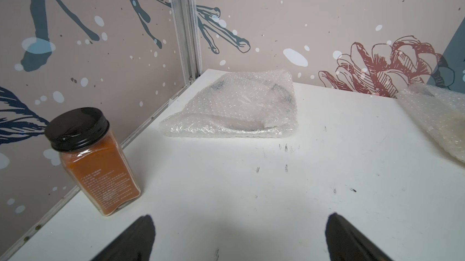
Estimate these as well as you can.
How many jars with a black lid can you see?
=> Just one
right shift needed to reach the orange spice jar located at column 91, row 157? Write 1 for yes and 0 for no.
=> 0
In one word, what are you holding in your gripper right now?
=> Nothing
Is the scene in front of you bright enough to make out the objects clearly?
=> Yes, the scene is evenly lit and bright enough to make out the objects.
